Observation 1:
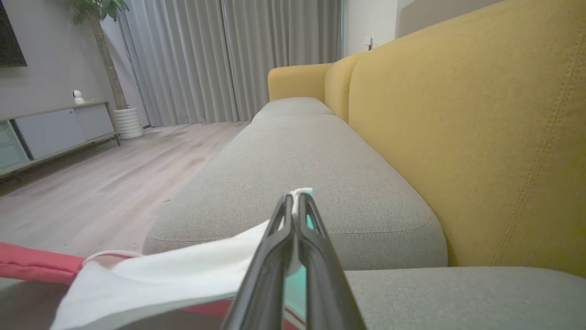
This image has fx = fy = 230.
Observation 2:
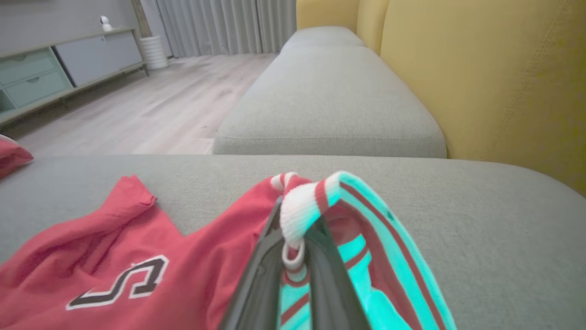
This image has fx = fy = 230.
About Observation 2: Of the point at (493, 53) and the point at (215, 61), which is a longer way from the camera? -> the point at (215, 61)
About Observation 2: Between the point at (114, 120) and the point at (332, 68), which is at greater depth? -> the point at (114, 120)
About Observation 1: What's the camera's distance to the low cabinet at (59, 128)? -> 1.84 metres
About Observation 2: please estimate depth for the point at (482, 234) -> 0.22 metres
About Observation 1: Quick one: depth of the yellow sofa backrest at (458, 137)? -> 0.38 metres
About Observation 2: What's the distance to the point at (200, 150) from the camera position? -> 1.16 metres
